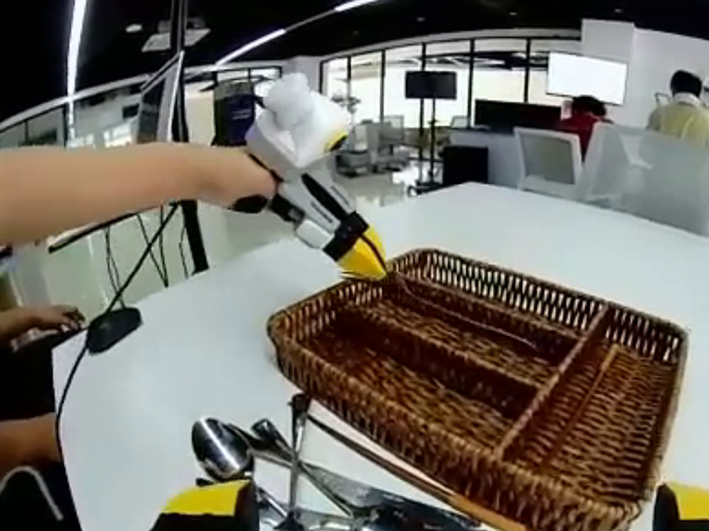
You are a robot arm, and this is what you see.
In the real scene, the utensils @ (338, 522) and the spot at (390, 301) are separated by 292 mm, point to point.
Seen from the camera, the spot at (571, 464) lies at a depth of 216 mm.
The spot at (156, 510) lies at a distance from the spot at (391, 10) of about 5722 mm.
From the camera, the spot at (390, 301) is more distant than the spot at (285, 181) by 141 mm.
